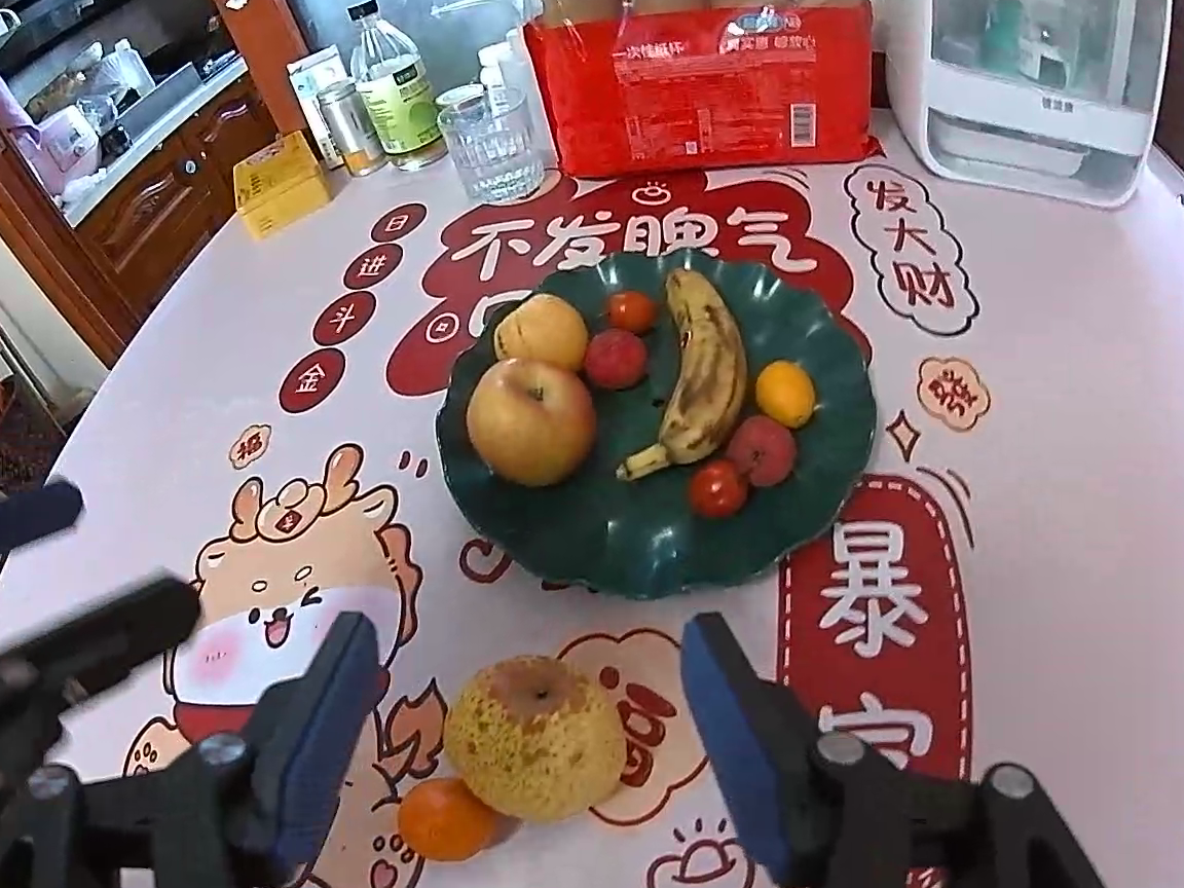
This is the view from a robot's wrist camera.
* **the apple at (x=528, y=417) width, estimated:** 2.6 inches.
* **the apple at (x=528, y=417) → the small red tomato at (x=717, y=491) length:** 3.8 inches.
* **3D distance between the banana at (x=706, y=404) and the green plate at (x=626, y=539):** 3.0 inches.
